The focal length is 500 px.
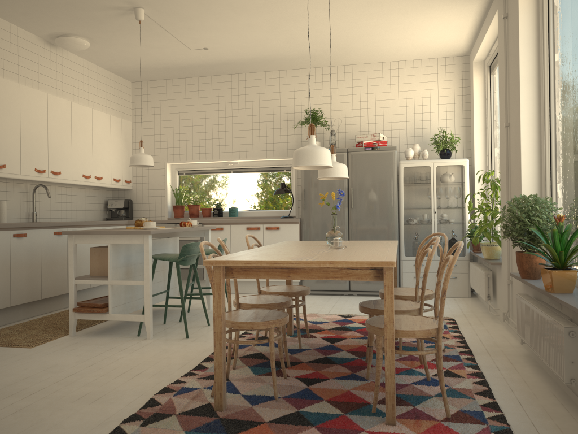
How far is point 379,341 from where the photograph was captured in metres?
2.42

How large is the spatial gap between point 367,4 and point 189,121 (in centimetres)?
321

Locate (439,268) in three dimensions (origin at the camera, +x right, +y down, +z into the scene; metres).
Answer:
(1.04, 0.38, 3.45)

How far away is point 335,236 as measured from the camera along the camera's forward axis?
10.1ft

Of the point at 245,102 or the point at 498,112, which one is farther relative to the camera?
the point at 245,102

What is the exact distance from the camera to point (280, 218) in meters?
6.05

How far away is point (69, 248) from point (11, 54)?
87.9 inches

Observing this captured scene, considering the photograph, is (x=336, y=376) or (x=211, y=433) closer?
(x=211, y=433)

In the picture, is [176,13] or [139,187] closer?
[176,13]

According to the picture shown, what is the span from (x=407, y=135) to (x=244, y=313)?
4185mm

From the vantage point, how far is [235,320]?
2623mm

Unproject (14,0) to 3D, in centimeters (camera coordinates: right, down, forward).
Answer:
(-243, -188, 442)

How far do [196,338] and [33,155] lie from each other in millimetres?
2771

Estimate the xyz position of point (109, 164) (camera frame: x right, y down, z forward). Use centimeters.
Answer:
(-235, -64, 656)

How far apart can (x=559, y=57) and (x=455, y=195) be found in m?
2.58

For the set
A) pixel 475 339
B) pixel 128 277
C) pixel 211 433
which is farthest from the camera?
pixel 128 277

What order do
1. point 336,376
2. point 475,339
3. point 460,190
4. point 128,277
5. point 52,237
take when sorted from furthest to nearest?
point 460,190
point 52,237
point 128,277
point 475,339
point 336,376

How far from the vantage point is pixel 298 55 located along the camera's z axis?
606 cm

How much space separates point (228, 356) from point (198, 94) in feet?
15.7

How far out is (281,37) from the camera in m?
5.44

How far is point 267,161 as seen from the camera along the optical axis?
6841 mm

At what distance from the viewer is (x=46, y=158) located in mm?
5382

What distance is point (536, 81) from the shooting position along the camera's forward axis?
360cm
